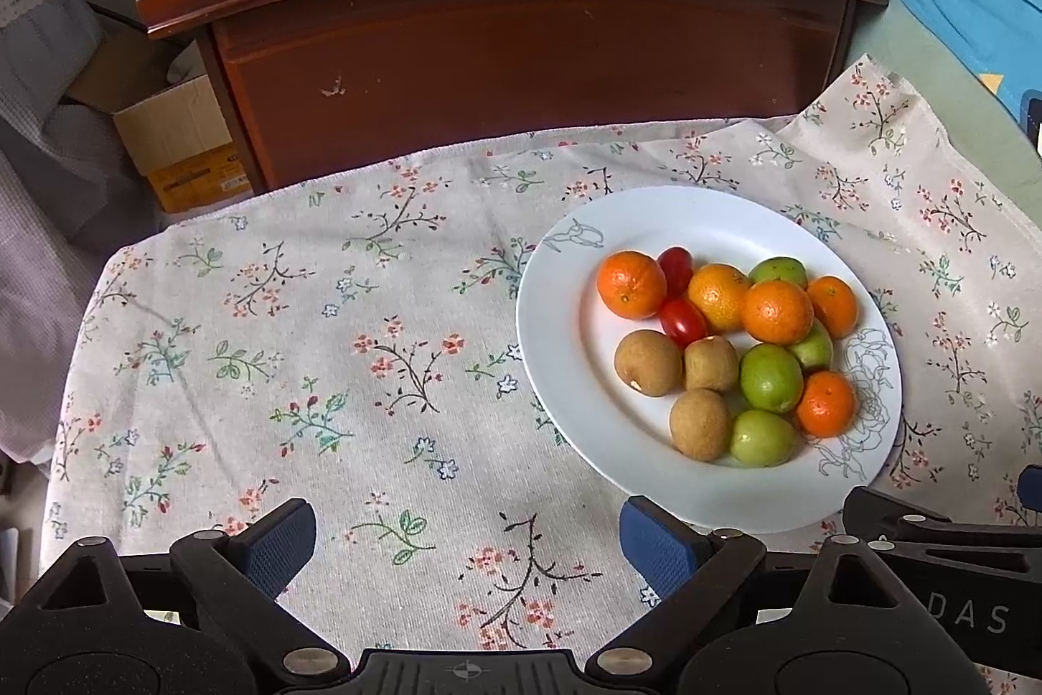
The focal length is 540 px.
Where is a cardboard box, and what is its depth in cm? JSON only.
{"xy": [174, 134], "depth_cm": 38.3}
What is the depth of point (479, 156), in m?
0.322
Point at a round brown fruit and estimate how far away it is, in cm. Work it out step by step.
Position in the image: (649, 361)
Edges: (618, 345), (681, 379)
Apparent span = sqrt((681 - 618)**2 + (379 - 345)**2) = 72 px
Actual span ~ 3.0 cm
Distance from the camera = focal length * actual span / apparent span = 540 * 3.0 / 72 = 22.5 cm
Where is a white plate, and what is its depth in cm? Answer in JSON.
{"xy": [569, 338], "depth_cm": 23.9}
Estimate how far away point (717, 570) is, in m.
0.083
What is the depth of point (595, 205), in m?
0.281
